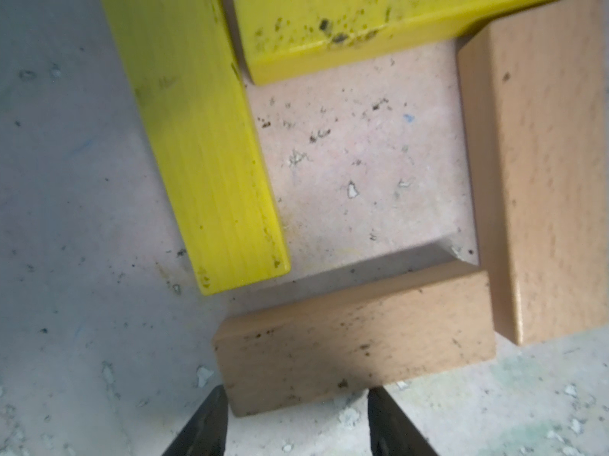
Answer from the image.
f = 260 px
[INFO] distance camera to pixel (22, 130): 3.2 inches
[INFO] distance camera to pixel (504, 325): 3.3 inches
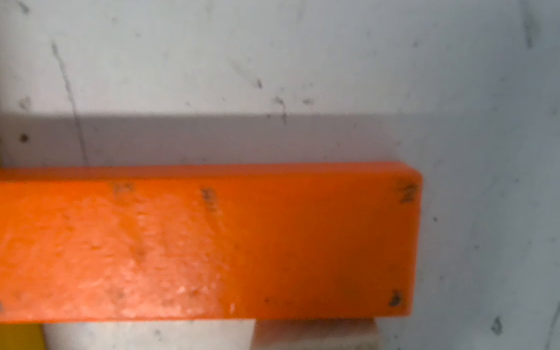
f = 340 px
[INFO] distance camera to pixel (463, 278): 3.0 inches
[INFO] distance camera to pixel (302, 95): 2.9 inches
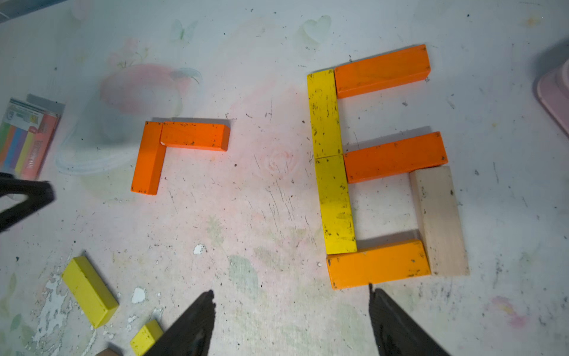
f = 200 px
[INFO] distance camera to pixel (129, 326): 10.0 inches
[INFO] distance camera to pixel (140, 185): 10.2 inches
